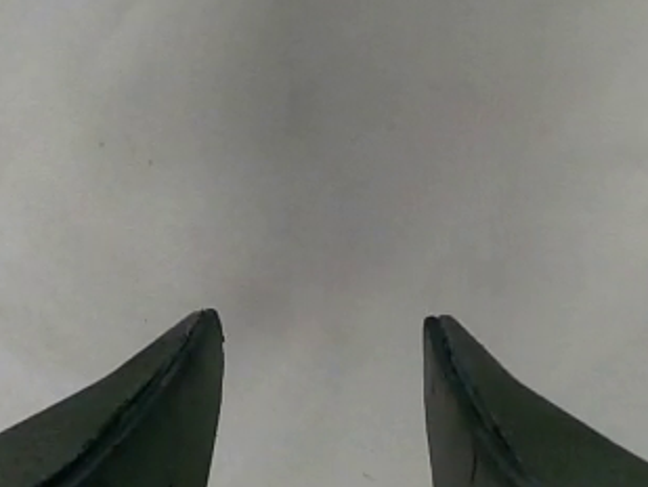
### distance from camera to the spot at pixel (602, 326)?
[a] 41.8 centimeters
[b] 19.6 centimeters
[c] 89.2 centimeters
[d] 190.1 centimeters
b

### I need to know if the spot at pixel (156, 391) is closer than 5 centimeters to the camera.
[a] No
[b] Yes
a

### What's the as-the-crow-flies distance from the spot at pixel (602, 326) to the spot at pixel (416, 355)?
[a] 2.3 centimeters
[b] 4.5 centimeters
b

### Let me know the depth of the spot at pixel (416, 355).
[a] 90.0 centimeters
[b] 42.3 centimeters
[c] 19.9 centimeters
c

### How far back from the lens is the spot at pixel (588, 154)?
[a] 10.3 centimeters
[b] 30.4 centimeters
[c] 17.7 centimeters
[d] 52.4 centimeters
c

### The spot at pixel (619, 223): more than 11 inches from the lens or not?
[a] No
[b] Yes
a

